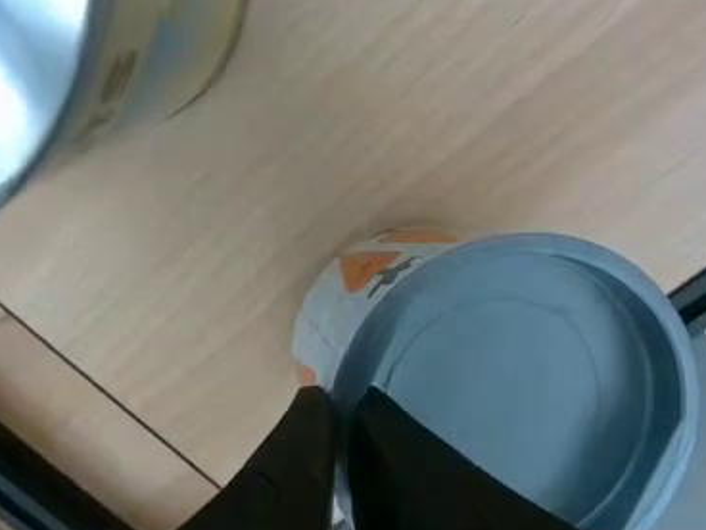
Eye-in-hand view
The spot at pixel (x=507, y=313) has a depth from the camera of 0.124 m.
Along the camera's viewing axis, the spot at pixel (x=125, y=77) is 0.071 m out.
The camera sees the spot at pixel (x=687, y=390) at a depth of 0.126 m.
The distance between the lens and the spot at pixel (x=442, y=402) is 0.126 m.
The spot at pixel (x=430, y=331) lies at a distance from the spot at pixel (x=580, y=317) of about 0.030 m.
